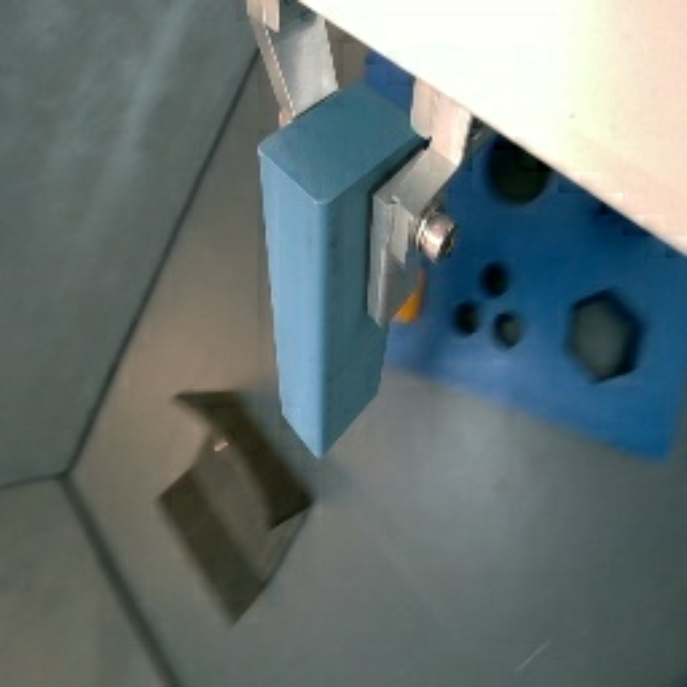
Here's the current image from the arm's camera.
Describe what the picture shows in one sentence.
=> A metal gripper holds a long blue block above a grey surface, with a dark angular object and a blue panel with holes in it below.
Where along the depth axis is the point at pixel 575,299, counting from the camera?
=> Approximately 25.7cm
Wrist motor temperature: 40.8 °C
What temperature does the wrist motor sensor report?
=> 40.8 °C
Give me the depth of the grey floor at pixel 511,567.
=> Approximately 31.0cm
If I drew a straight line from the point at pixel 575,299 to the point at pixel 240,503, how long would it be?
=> Approximately 31.2cm
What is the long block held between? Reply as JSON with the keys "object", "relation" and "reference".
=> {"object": "long blue block", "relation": "between", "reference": "metal gripper fingers"}
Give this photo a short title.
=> Gripper holding a blue block
